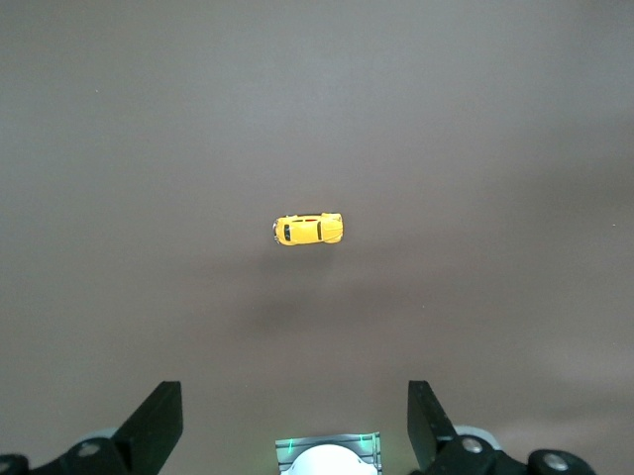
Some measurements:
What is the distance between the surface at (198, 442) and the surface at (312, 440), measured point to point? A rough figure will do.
212 millimetres
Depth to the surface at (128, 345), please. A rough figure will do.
663 millimetres
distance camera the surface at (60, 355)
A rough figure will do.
664 millimetres
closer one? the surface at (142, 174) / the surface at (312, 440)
The surface at (142, 174)
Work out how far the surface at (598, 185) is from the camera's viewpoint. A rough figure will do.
617 millimetres
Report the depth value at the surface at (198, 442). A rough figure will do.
708 millimetres
